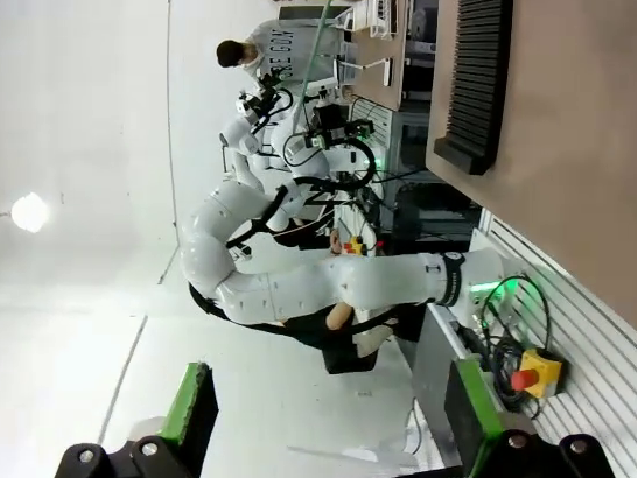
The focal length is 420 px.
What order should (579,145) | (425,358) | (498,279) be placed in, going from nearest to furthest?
1. (579,145)
2. (498,279)
3. (425,358)

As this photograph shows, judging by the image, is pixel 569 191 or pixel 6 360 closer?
pixel 569 191

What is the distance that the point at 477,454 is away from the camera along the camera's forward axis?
0.094 metres

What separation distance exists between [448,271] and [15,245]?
20.469 feet

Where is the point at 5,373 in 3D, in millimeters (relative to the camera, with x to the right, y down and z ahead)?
(-2875, 1214, 2945)

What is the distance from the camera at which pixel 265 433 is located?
9.250ft

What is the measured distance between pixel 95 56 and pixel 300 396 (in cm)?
444.2

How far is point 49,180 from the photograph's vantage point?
4762 millimetres

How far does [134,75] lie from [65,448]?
4072 mm

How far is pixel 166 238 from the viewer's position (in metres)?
5.457

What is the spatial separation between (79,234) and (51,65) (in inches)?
91.65

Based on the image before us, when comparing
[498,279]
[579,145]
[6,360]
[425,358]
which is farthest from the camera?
[6,360]

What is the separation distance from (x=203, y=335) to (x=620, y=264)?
3838 mm

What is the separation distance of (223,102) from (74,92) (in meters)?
1.932

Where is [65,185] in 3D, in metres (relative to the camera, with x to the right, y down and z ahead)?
(-3.344, -0.723, 4.848)

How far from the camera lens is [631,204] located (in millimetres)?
382

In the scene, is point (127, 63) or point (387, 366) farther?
point (127, 63)

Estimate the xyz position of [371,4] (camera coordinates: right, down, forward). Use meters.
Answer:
(0.275, -1.224, 1.940)

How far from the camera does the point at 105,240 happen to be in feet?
17.343

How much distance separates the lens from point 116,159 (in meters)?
4.856

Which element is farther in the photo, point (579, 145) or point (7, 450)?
point (7, 450)

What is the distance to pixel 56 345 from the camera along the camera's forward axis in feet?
11.193

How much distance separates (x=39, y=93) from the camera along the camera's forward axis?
427.1 centimetres
